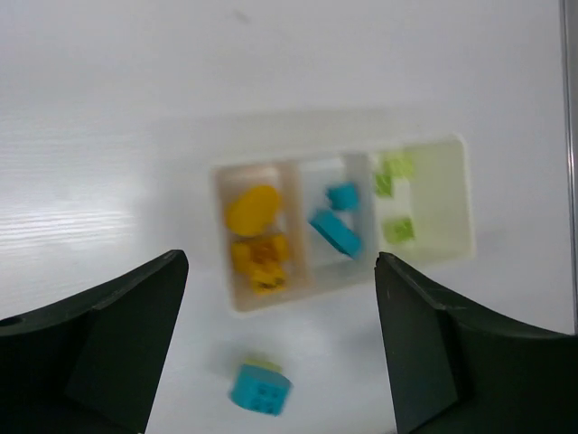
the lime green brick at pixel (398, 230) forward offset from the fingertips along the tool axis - 195 millimetres
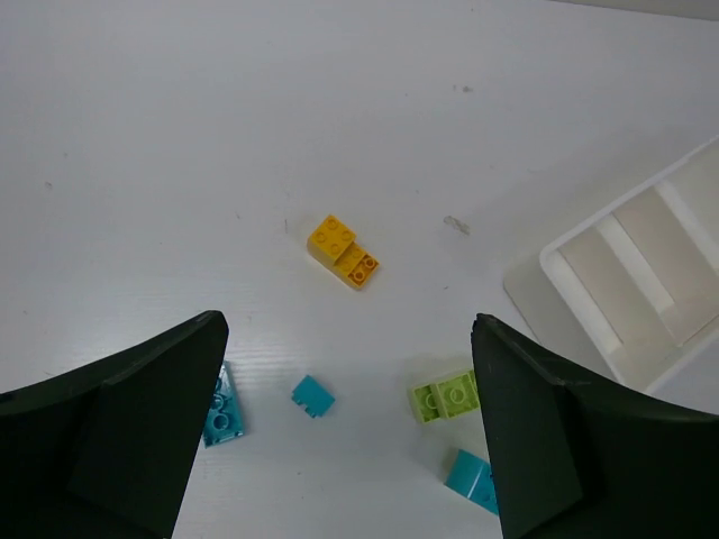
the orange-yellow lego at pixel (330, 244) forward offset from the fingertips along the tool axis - 183 millimetres
